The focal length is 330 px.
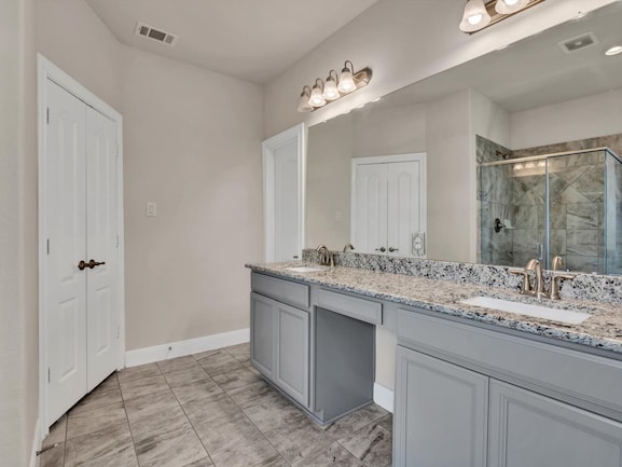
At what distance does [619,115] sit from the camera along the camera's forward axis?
1247 mm

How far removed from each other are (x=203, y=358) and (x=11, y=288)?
2093 millimetres

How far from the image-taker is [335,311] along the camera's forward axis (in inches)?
68.7

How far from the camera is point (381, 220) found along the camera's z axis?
2.18 metres

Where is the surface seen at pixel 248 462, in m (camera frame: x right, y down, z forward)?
(-0.31, 1.13, 1.66)

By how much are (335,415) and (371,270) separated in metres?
0.92

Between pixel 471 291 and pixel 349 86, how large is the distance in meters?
1.61

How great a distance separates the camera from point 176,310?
3070 millimetres

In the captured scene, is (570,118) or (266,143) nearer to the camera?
(570,118)

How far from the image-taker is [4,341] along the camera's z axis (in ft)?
3.74

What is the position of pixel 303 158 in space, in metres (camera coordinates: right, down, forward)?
(-0.06, -0.66, 2.91)

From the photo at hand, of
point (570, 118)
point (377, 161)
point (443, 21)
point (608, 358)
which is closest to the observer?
point (608, 358)

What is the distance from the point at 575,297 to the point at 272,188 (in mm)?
2698

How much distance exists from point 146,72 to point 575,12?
2.98 meters

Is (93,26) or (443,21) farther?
(93,26)

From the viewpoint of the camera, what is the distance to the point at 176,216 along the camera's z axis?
3.06 metres

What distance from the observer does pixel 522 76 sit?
1.51 metres

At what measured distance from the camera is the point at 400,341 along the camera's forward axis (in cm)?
136

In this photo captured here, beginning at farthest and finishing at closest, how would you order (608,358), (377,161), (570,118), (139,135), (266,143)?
(266,143), (139,135), (377,161), (570,118), (608,358)

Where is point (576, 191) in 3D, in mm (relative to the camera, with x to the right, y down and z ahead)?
(1090, -172, 1347)

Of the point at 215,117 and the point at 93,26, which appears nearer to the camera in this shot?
the point at 93,26

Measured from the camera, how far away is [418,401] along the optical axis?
1.29 metres

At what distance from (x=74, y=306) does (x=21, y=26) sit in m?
1.66
